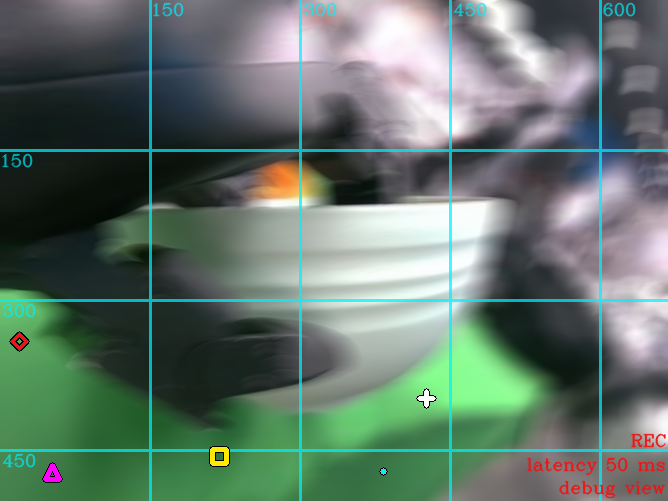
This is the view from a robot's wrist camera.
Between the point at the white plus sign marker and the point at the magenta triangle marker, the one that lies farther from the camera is the point at the white plus sign marker.
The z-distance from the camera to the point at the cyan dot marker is 36.7cm.
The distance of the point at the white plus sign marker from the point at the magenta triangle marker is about 35.9cm.
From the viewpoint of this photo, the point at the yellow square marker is 26.7cm away.
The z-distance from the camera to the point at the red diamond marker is 23.9cm.
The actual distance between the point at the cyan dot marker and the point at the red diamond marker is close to 30.0cm.
